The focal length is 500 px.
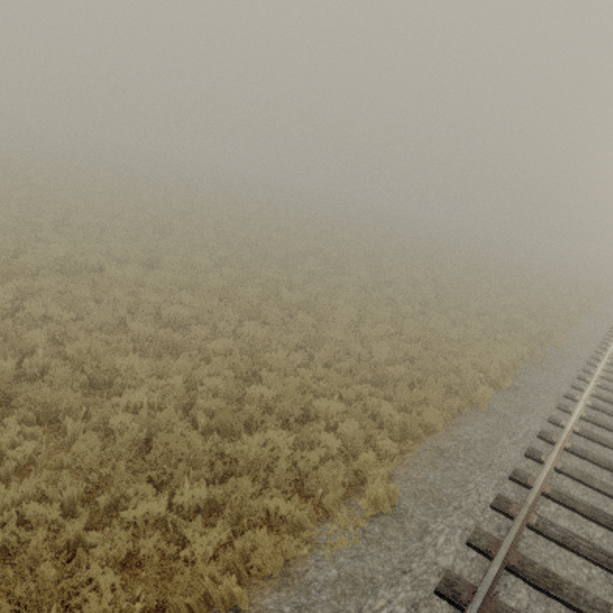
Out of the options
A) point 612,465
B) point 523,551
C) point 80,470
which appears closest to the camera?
point 523,551

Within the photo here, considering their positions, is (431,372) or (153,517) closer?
(153,517)

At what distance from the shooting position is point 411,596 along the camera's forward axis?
566 centimetres

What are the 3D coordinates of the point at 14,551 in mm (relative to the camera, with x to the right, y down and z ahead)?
(-3105, 2656, 6105)

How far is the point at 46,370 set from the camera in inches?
400

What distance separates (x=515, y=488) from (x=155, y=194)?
97.0ft

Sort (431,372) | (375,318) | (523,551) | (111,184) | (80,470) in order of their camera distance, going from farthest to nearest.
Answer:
1. (111,184)
2. (375,318)
3. (431,372)
4. (80,470)
5. (523,551)

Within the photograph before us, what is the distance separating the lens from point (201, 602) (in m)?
5.79

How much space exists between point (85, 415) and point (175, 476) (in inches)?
107

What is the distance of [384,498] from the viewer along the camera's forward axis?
7213mm

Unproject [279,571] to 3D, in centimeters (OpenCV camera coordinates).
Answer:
(-27, 315, 619)

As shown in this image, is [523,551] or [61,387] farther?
[61,387]

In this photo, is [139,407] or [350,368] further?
[350,368]

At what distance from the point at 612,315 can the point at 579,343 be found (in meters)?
9.79

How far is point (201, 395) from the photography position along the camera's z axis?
1004cm

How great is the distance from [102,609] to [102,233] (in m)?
16.4

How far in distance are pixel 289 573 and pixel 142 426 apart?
3771mm

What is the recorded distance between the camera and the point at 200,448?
801 centimetres

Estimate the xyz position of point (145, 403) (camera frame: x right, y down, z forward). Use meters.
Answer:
(-2.72, 1.67, 9.32)

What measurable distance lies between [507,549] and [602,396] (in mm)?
8741

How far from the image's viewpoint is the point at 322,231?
34.8 m

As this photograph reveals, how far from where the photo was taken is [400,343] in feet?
48.8
